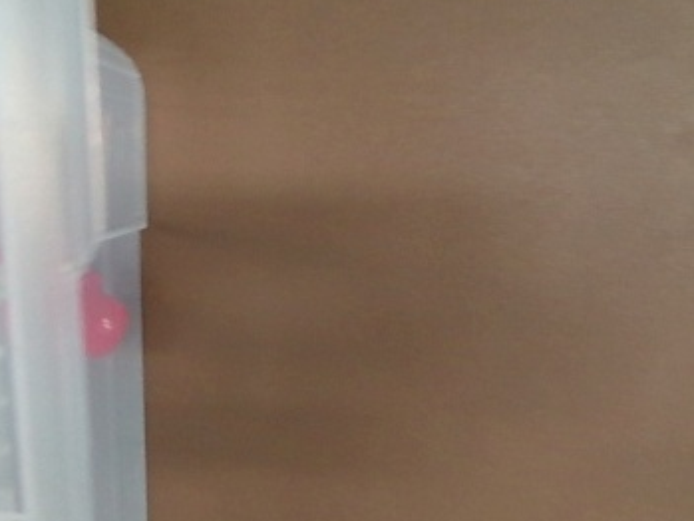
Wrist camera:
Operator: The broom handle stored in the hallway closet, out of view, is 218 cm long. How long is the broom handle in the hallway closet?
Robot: The broom handle is 218 cm long.
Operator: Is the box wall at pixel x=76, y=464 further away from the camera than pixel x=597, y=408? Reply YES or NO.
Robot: NO
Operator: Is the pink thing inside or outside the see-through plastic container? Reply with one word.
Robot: Inside
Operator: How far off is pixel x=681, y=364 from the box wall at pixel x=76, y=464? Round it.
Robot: Around 22 centimetres
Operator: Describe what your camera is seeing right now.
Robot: The edge of a translucent plastic container with something pink inside is on the left, beside a plain brown surface.
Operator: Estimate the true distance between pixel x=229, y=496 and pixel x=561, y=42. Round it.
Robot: Around 22 centimetres
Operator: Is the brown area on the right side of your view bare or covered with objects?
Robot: The brown area is bare.
